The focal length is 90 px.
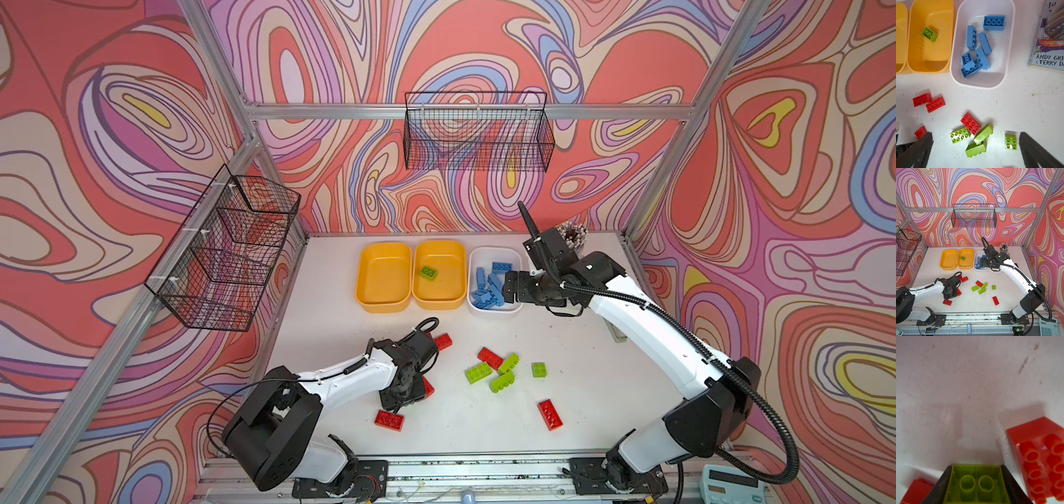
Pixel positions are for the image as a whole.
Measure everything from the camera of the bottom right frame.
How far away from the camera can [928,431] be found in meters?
0.080

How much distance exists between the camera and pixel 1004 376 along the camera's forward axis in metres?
0.064

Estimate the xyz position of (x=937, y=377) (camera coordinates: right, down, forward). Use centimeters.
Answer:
(-3.0, -2.8, 6.3)

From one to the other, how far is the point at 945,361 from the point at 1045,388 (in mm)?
70

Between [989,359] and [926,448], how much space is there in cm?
8.8

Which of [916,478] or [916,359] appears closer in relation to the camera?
[916,359]

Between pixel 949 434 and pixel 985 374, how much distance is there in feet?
0.178

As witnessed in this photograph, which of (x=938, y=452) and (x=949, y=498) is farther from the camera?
(x=938, y=452)

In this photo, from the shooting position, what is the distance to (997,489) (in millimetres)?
70

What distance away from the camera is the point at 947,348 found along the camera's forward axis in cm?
5.7

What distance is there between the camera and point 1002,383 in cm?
6.6

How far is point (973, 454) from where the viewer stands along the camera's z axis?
0.090 meters

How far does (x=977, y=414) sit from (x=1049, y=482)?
76mm

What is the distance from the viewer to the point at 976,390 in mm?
68

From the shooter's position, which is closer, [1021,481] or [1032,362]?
[1032,362]

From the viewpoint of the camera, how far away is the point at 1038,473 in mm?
69

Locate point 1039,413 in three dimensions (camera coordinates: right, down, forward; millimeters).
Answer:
(46, -5, 75)
